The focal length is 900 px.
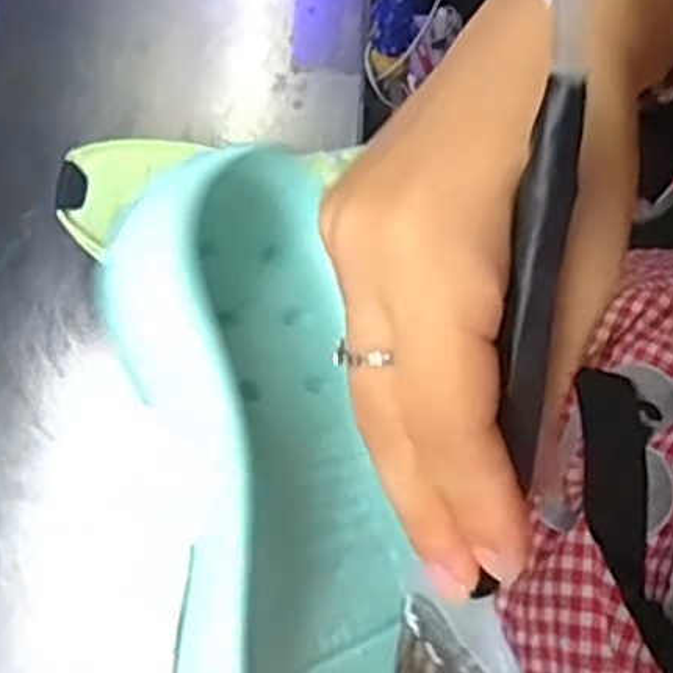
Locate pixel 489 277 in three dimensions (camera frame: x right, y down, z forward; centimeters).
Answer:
(3.0, -1.1, 17.3)

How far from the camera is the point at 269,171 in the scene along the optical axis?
0.259 meters

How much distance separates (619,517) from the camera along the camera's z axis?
399 millimetres

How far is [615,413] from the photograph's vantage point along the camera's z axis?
0.444 metres

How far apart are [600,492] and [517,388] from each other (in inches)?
9.47

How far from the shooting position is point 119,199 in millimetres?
511

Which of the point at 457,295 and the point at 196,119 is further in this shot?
the point at 196,119

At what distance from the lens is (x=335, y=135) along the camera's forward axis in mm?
555

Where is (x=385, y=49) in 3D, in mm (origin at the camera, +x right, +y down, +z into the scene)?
(30, -177, 543)

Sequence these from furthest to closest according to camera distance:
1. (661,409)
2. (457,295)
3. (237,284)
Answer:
(661,409), (237,284), (457,295)

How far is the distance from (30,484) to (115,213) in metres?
0.149

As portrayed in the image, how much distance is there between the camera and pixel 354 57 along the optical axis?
56.5cm

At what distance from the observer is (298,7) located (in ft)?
1.893

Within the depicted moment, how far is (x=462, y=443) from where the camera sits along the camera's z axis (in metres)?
0.177

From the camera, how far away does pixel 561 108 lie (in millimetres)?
162

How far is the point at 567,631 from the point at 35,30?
476mm

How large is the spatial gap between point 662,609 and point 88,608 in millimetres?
292

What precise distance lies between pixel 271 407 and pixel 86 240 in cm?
29.4

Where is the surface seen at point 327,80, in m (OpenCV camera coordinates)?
(-0.006, -0.162, 0.563)

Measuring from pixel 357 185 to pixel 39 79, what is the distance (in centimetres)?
45.1

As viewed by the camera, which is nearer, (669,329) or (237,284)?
(237,284)

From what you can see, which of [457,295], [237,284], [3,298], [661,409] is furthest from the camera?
[3,298]
